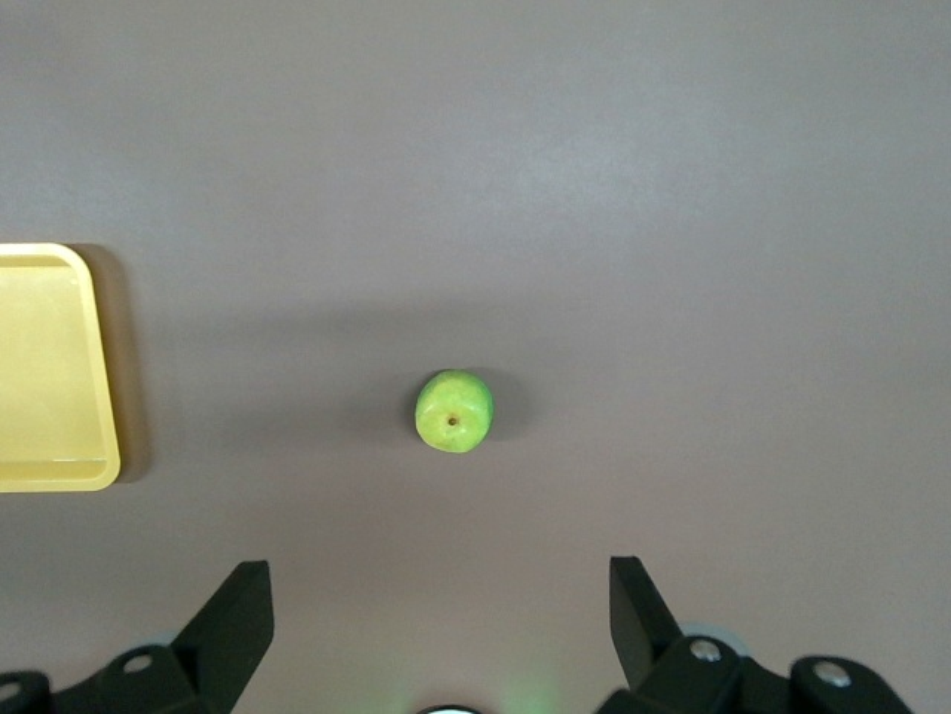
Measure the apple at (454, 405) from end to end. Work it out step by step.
Physical span ~ 8.1 cm
Endpoints: (446, 450), (462, 370)
Span in pixels = sqrt((462 - 446)**2 + (450 - 370)**2) = 82 px
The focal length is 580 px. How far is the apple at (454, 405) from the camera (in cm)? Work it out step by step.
Depth = focal length * physical span / span in pixels = 580 * 8.1 / 82 = 57.3 cm
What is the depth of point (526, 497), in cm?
64.5
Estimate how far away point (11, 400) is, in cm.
62.3
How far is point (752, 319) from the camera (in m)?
0.596
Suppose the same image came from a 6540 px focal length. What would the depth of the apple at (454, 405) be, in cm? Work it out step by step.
Depth = focal length * physical span / span in pixels = 6540 * 8.1 / 82 = 646.0 cm
